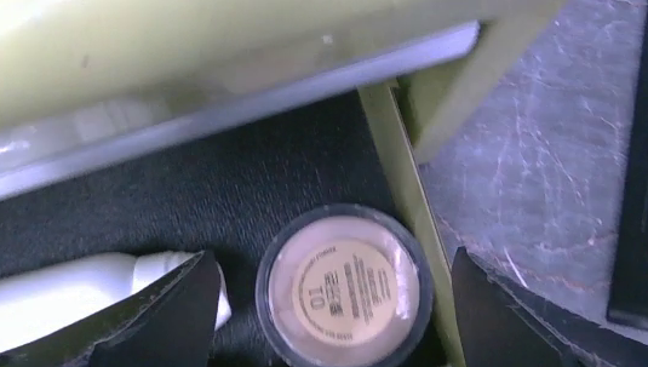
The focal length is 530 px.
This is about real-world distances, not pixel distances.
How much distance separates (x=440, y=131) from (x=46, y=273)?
0.447 ft

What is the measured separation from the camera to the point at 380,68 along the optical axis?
10.1 centimetres

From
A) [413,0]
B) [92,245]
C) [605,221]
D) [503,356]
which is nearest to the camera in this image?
[413,0]

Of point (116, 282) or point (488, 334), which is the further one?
point (116, 282)

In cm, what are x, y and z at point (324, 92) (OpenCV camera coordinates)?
(0.0, -1.8, 10.4)

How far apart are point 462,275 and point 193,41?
10.1 centimetres

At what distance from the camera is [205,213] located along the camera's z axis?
20.9cm

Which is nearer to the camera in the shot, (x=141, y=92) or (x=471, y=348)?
(x=141, y=92)

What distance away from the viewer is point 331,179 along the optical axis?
212 mm

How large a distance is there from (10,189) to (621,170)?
23.4 cm

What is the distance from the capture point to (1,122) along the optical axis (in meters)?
0.064

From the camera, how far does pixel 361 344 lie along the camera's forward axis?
0.594 ft

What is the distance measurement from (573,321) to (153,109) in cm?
8.0

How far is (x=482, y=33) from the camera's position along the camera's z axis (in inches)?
3.92

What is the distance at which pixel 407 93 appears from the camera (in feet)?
0.538

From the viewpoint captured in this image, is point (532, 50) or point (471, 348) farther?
point (532, 50)

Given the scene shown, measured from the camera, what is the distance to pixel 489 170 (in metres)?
0.232

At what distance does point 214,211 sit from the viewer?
8.23 inches

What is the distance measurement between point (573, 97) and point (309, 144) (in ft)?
0.411

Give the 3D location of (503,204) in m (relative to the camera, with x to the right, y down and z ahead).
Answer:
(0.080, 0.009, 0.229)

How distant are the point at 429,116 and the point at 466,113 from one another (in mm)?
13

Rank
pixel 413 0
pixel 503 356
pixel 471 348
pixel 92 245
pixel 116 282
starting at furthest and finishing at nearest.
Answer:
1. pixel 92 245
2. pixel 116 282
3. pixel 471 348
4. pixel 503 356
5. pixel 413 0

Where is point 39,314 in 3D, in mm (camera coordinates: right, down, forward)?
(-89, 41, 163)
